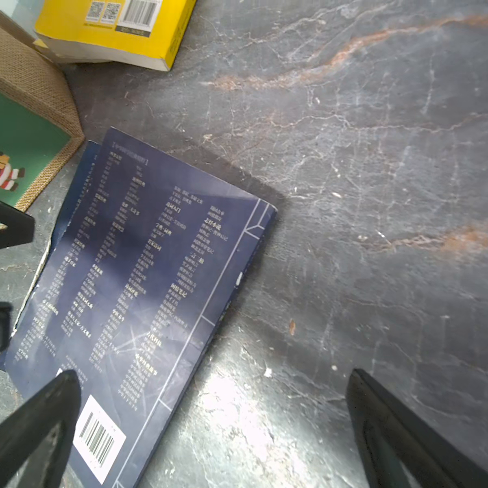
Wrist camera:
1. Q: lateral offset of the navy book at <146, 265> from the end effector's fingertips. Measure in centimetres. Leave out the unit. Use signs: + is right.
-4.3
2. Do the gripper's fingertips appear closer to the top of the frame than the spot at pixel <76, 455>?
yes
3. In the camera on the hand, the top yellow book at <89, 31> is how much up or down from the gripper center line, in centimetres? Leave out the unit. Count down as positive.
-13.0
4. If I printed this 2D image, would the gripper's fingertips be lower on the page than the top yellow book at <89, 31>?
yes
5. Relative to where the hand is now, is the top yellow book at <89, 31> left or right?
left
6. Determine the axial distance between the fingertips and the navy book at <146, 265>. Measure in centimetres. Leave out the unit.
8.0
